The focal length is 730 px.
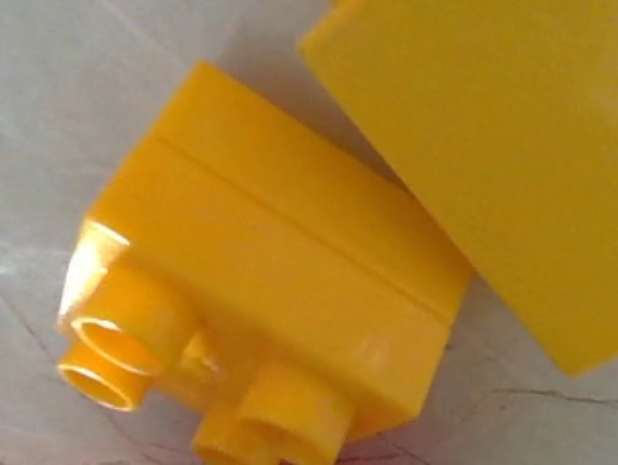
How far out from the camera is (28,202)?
8.3 cm

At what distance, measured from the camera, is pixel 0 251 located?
86 mm

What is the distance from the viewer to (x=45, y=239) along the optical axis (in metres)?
0.085

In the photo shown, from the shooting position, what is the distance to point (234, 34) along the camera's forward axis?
0.071 metres

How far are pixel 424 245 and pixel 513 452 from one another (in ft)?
0.123

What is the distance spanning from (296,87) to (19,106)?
0.030 meters

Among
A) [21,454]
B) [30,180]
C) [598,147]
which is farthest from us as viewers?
[21,454]

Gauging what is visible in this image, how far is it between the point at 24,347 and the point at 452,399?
0.180 feet

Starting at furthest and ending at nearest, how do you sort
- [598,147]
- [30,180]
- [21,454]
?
[21,454] > [30,180] > [598,147]

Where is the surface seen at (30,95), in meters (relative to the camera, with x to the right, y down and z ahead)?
(-0.030, -0.015, 0.077)

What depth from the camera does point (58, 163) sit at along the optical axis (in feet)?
0.263

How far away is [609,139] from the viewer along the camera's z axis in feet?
0.181

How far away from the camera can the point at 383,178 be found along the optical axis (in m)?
0.069

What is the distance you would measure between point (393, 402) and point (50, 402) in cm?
5.6

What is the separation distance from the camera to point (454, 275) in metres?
0.067

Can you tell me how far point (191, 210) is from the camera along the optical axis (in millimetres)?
60

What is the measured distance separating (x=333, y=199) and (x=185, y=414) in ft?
0.142

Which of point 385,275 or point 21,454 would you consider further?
point 21,454

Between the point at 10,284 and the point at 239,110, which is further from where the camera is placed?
the point at 10,284

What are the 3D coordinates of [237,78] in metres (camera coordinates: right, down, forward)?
(-0.007, -0.015, 0.073)

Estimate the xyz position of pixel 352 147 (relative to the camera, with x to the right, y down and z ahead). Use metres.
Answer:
(0.004, -0.008, 0.074)

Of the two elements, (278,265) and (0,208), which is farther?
(0,208)
